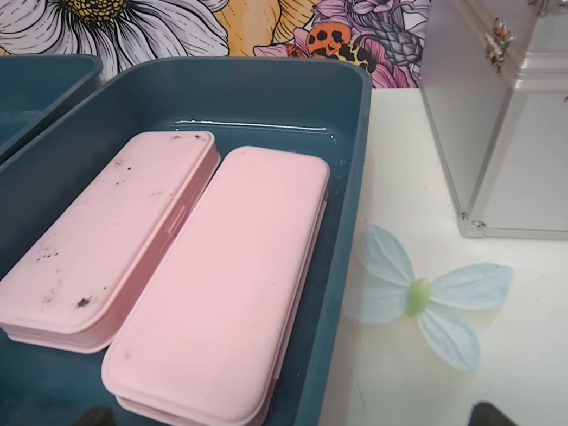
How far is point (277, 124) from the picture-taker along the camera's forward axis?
388mm

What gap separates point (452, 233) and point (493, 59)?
115 mm

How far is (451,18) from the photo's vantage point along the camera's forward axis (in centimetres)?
31.4

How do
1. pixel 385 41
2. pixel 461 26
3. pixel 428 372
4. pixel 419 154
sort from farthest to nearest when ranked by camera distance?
1. pixel 385 41
2. pixel 419 154
3. pixel 461 26
4. pixel 428 372

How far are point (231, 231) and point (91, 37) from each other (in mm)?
392

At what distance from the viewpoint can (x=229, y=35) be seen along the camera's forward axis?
1.513ft

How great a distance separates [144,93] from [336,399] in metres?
0.331

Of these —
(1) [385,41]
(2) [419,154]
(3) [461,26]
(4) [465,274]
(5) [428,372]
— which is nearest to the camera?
(5) [428,372]

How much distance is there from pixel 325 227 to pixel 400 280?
0.069 meters

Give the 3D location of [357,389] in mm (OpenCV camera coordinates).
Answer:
(41, 91, 204)

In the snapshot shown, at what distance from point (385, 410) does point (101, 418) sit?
0.499ft

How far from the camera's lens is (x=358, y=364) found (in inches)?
8.40

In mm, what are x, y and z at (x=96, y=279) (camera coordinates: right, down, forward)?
(-117, 39, 230)

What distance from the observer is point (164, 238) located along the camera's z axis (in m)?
0.271

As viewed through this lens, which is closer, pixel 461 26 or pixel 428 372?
pixel 428 372

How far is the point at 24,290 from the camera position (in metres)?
0.228

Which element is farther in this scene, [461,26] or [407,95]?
[407,95]

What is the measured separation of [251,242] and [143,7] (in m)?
0.362

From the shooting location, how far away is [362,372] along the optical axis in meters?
0.210

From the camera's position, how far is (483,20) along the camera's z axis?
0.246 meters

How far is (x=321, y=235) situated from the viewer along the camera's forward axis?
282 mm

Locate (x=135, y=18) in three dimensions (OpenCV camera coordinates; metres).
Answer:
(-0.187, -0.230, 0.461)

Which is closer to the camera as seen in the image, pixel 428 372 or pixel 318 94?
pixel 428 372
